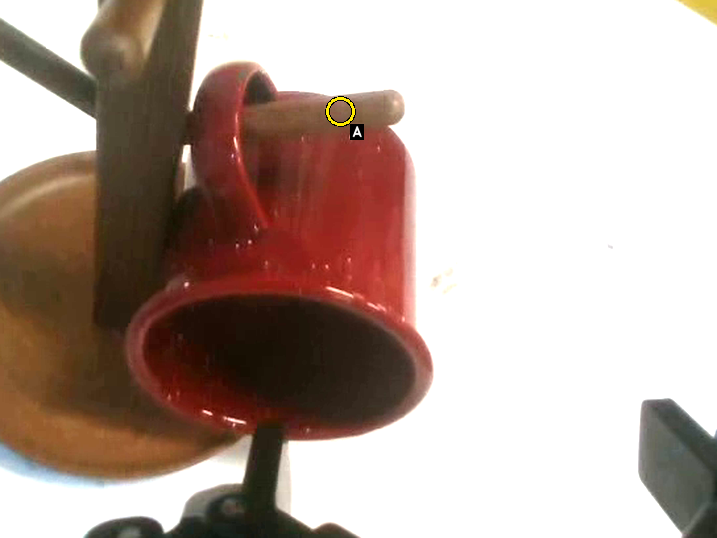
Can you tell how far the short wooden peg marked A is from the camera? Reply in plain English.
Close to 8.4 inches.
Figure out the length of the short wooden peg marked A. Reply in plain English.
About 1.8 inches, I think.
